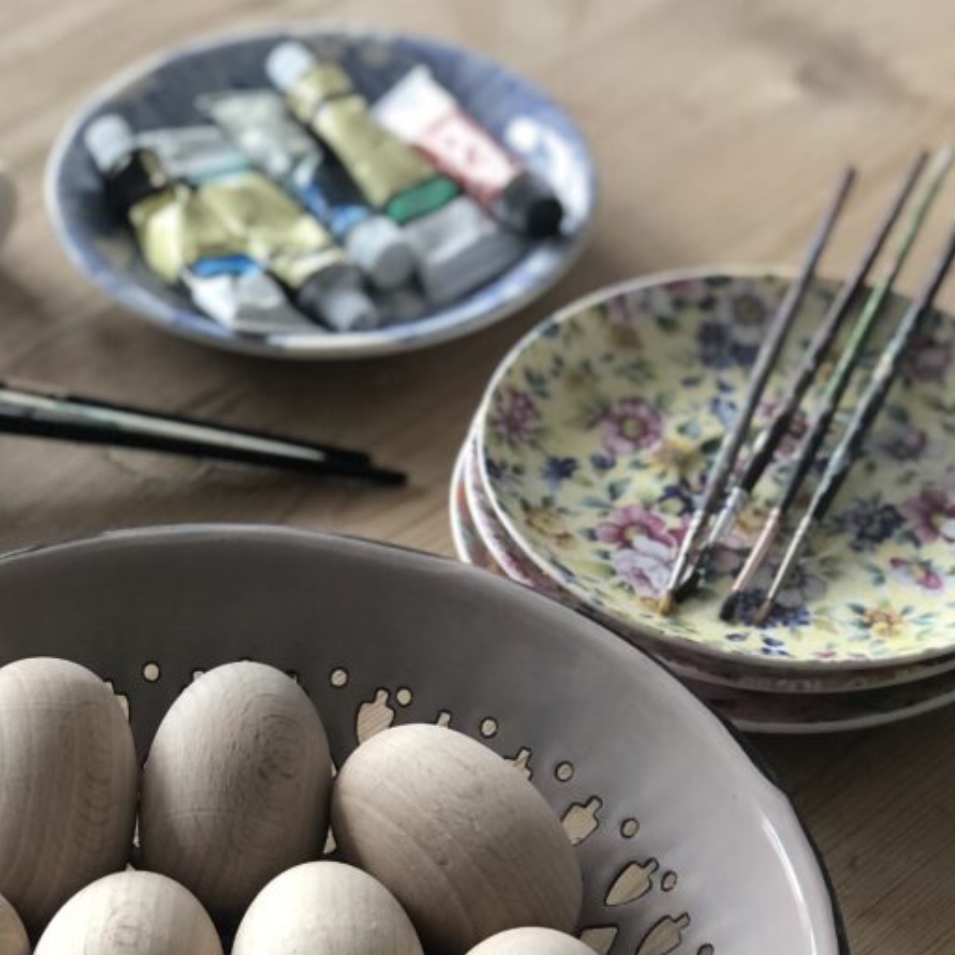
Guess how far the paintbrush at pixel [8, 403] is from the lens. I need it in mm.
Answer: about 774 mm
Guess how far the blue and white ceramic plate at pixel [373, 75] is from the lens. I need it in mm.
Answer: about 888 mm
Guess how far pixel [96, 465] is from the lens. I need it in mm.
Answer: about 784 mm
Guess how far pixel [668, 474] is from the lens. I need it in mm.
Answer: about 758 mm
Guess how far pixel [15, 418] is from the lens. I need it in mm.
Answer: about 768 mm
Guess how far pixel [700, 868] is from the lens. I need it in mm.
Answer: about 620 mm
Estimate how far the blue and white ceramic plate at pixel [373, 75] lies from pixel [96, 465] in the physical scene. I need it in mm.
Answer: about 190 mm
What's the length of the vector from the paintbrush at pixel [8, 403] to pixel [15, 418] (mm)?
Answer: about 8 mm
